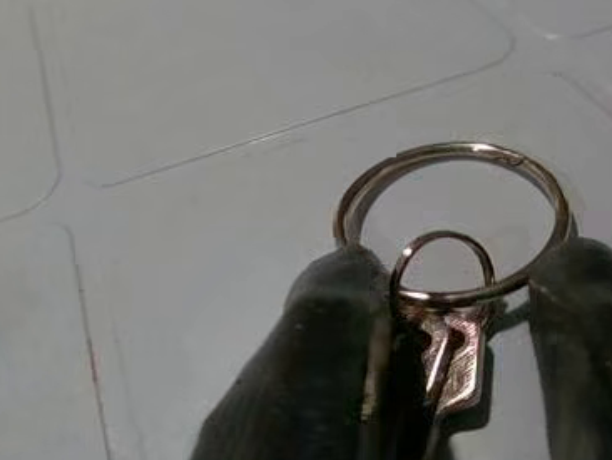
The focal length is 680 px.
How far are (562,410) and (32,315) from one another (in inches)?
3.67

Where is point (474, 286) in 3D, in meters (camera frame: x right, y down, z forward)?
(0.029, 0.010, 0.115)

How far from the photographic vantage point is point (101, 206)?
5.65 inches

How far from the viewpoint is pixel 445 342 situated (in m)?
0.104

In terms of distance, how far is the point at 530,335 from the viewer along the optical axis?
10.3 centimetres

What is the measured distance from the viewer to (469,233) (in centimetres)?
11.4

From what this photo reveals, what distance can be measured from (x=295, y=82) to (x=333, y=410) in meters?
0.103

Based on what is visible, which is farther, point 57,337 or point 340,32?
point 340,32

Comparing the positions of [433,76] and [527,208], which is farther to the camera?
[433,76]

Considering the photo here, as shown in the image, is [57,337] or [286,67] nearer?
[57,337]

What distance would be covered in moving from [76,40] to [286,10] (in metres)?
0.057

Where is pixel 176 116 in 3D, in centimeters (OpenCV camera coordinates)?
(-2.8, -2.5, 15.6)

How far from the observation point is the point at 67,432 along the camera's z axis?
0.365 ft

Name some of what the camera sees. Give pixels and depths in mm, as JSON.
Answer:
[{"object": "keys", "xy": [423, 397], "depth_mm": 98}]

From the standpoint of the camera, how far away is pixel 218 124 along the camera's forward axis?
151 mm

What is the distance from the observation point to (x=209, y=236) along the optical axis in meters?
0.130

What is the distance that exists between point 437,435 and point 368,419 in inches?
1.32

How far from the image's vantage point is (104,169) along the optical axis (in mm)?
151
